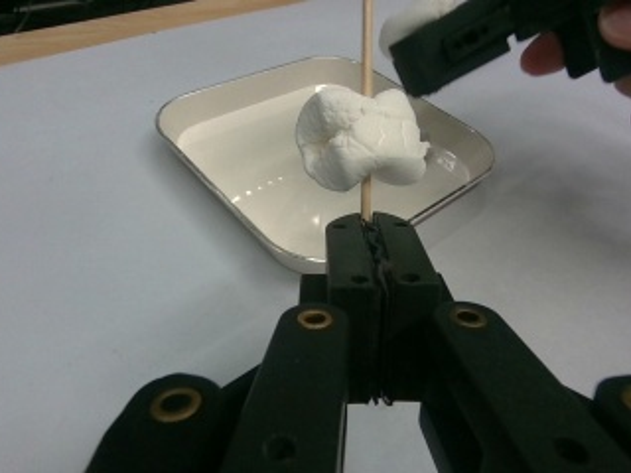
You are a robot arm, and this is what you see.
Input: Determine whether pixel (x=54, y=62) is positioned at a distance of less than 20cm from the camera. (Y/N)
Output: N
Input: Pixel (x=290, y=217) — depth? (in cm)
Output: 21.4
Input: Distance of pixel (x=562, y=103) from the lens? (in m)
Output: 0.321
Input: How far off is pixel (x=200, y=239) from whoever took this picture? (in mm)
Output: 203
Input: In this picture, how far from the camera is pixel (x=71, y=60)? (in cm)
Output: 30.8
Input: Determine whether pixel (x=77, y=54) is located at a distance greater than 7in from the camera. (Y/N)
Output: Y
